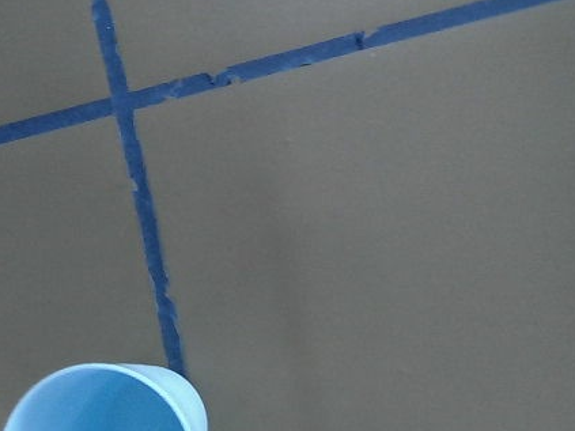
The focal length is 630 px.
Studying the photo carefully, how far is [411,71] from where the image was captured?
325mm

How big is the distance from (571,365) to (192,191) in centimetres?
20.1

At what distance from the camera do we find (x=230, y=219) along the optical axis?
0.32 meters

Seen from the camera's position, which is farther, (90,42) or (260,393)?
(90,42)

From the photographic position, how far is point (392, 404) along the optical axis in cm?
30.4

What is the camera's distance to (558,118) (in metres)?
0.32

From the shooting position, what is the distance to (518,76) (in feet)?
1.06

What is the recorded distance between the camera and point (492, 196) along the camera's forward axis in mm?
316

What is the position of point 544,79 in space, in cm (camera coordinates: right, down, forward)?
(12.6, -6.7, 32.3)

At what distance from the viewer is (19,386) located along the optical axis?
1.014 ft

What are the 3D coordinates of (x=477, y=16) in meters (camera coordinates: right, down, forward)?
(0.095, -0.099, 0.327)

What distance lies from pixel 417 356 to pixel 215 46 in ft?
0.61

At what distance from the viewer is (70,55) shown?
0.33 metres

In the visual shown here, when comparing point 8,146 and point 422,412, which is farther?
point 8,146

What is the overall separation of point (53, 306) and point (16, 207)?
0.06 m

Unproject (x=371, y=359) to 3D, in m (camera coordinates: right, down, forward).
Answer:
(0.041, 0.070, 0.307)

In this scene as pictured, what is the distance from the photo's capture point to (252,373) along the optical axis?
308mm

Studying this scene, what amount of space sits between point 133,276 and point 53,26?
0.14 meters

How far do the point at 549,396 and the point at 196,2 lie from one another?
0.26m

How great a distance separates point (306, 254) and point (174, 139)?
9.0 cm
